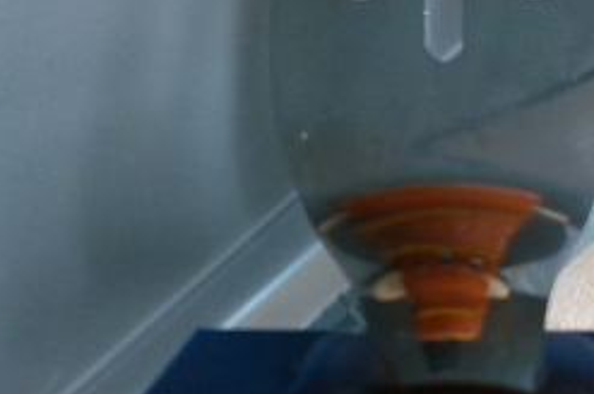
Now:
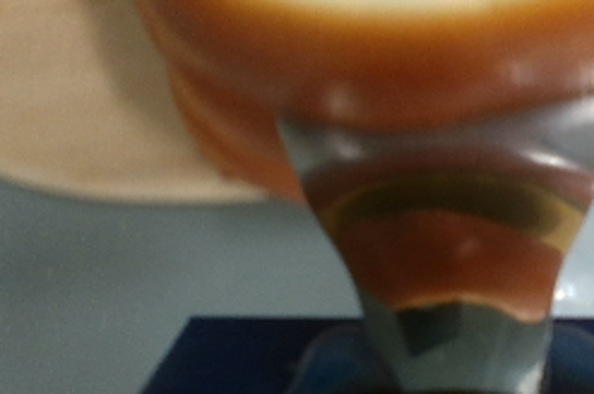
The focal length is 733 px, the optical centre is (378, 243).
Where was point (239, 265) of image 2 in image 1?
out of view
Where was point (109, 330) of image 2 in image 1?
out of view
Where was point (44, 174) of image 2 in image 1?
out of view
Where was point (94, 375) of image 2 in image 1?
out of view
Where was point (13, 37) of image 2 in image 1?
out of view
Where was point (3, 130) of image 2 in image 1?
out of view
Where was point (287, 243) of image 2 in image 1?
out of view
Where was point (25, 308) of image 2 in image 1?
out of view
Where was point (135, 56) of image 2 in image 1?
out of view
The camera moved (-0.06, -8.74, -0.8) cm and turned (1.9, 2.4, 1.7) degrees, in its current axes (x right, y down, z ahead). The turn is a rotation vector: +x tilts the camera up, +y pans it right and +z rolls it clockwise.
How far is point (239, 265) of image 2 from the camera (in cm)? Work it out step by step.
In image 1: out of view, so can't triangulate
Depth: about 13.7 cm
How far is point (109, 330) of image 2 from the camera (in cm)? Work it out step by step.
In image 1: out of view, so can't triangulate
Depth: about 13.7 cm
